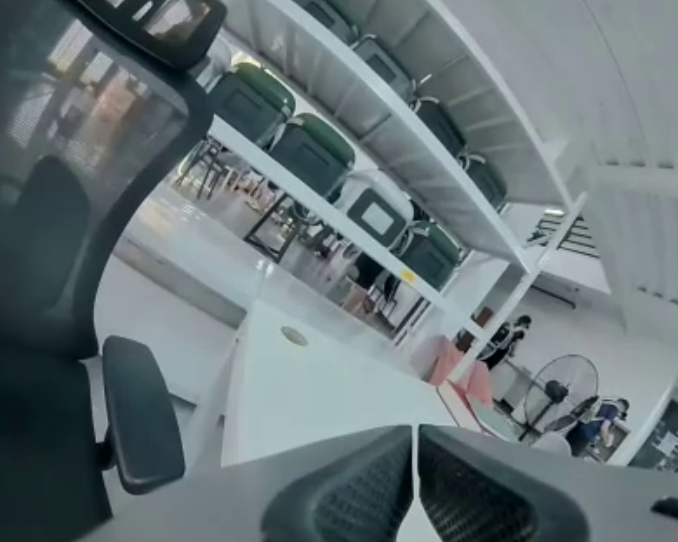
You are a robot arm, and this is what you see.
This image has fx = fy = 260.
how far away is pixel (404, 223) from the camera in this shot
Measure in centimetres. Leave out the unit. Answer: 113.3
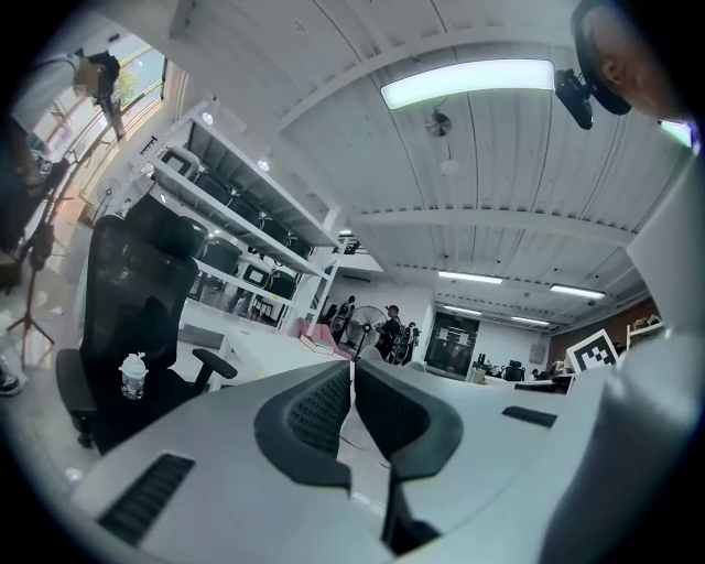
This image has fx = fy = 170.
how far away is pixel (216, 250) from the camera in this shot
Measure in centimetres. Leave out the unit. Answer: 114.6
